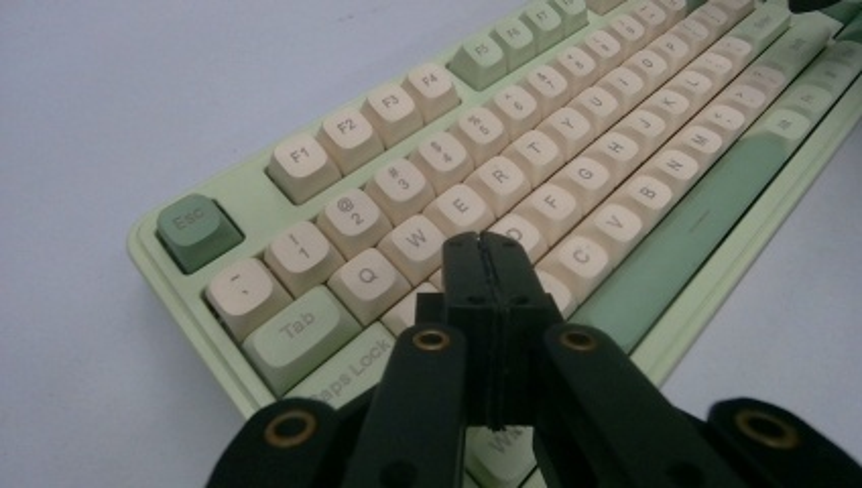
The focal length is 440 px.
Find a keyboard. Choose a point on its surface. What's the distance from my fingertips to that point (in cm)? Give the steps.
Where the fingertips would meet: pixel (468, 273), depth ≈ 11.4 cm
Keyboard: pixel (621, 133), depth ≈ 16.7 cm
Ahead = object depth - fingertip depth = 16.7 - 11.4 = 5.3 cm
Right of the fingertips ≈ 6.2 cm
Down from the fingertips ≈ -5.0 cm
Total distance = sqrt(ahead^2 + right^2 + down^2) = sqrt(5.3^2 + 6.2^2 + (-5.0)^2) = 9.6 cm
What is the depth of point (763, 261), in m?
0.170
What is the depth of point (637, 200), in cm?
14.7
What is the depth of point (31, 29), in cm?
23.5
